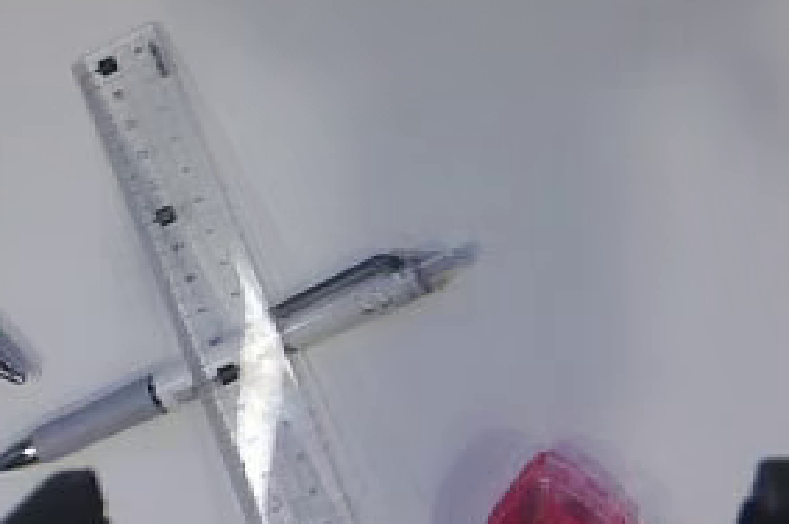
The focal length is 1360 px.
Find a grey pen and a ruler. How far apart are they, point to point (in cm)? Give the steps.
Grey pen: at (386, 282), depth ~ 38.1 cm
Ruler: at (263, 416), depth ~ 39.0 cm
Gap in the image plane ~ 5.2 cm
Depth gap = 39.0 - 38.1 = 0.9 cm
Straight-line distance = sqrt(gap in the image plane**2 + depth gap**2) = sqrt(5.2**2 + 0.9**2) = 5.3 cm
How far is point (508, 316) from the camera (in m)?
0.382
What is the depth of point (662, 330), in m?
0.375
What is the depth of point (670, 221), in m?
0.376
